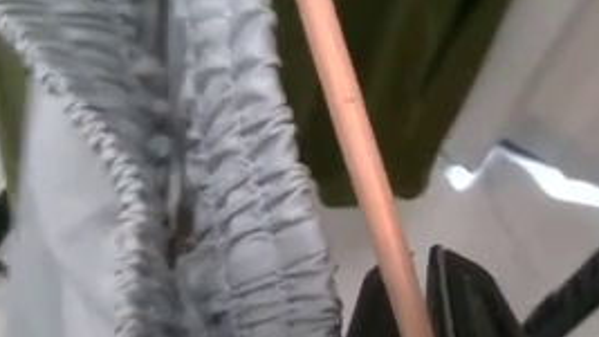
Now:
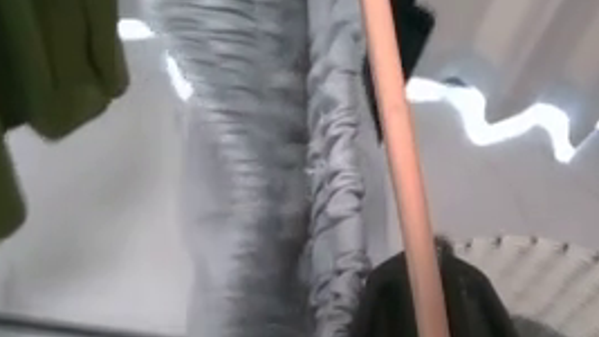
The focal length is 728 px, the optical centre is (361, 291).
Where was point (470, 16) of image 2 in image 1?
out of view
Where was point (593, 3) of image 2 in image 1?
out of view
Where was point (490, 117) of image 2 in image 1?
out of view
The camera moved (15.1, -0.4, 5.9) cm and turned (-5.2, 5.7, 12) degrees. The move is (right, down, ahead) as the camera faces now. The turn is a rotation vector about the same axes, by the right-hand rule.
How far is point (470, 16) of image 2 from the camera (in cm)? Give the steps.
In image 1: out of view, so can't triangulate
Depth by eye ≈ 132.0 cm
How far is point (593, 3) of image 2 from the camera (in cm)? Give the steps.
In image 1: out of view, so can't triangulate
Depth by eye ≈ 127.6 cm
